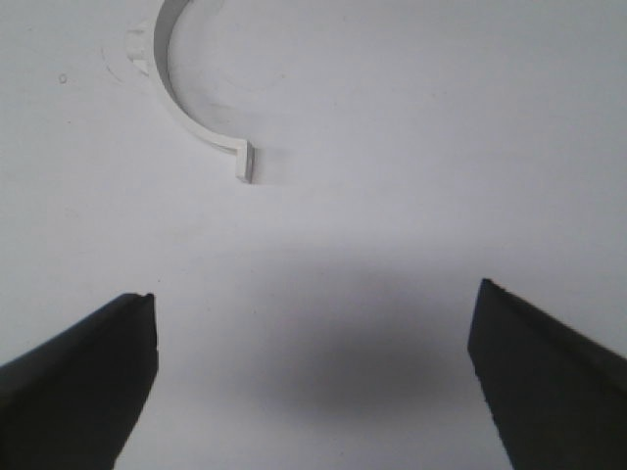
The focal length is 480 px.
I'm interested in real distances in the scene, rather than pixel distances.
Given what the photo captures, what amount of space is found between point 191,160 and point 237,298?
0.085m

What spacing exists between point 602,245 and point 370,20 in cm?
18.3

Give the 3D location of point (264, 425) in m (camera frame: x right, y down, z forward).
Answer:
(-0.028, 0.116, 0.264)

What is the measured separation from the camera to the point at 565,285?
26.3 cm

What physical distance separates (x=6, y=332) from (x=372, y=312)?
0.689 ft

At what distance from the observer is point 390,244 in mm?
271

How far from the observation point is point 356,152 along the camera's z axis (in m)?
0.278

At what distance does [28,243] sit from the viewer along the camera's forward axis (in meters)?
0.283

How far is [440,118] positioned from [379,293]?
106 mm

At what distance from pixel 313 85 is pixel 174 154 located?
9.1 cm

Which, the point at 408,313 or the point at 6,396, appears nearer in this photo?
the point at 6,396

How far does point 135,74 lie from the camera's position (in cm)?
29.0

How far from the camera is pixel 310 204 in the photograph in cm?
27.6

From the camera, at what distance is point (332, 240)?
273 mm

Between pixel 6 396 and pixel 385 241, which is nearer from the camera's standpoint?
pixel 6 396

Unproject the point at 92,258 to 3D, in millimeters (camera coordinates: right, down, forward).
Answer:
(-128, 26, 280)

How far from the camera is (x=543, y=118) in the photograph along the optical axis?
27.4 centimetres

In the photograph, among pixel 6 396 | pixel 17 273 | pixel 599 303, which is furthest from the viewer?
pixel 17 273

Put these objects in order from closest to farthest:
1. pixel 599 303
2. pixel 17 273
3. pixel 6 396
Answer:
pixel 6 396 → pixel 599 303 → pixel 17 273

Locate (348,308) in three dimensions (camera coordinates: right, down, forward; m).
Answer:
(0.019, 0.053, 0.268)

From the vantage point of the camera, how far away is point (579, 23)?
279 mm

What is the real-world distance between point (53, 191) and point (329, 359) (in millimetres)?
189

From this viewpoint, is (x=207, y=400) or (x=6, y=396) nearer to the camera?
(x=6, y=396)
